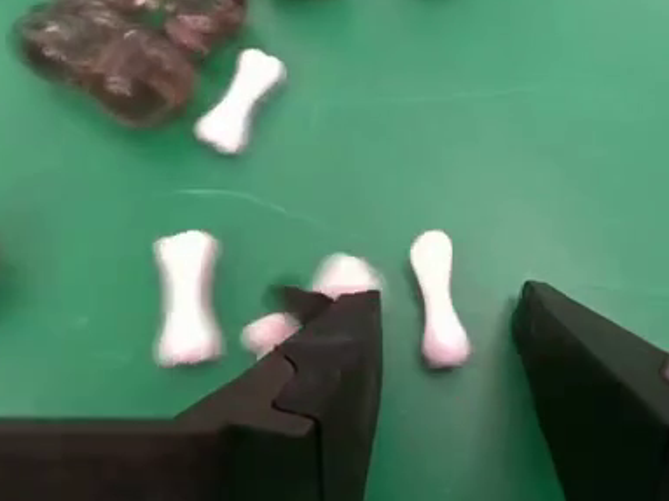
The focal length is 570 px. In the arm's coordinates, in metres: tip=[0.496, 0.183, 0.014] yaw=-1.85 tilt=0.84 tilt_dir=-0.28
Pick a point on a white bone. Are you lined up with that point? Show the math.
White bone: at (435, 299)
Where the gripper would land, going straight down: (457, 306)
Offset right in the picture ≈ -0.004 m
Offset up in the picture ≈ 0.001 m
Picture right, in the arm's axes = (cos(yaw), sin(yaw)) = (cos(-1.85), sin(-1.85)) = (-0.276, -0.961)
Picture up, in the arm's axes = (-sin(yaw), cos(yaw)) = (0.961, -0.276)
Move = offset right × picture right + offset up × picture up = -0.004 × (-0.276, -0.961) + 0.001 × (0.961, -0.276) = (0.002, 0.004) m
Target = tip + move = (0.496, 0.183) + (0.002, 0.004) = (0.498, 0.187) m
Distance to move = √(0.002² + 0.004²) = 0.004 m
Lined up (within 0.02 m)? 0.004 < 0.02, so yes
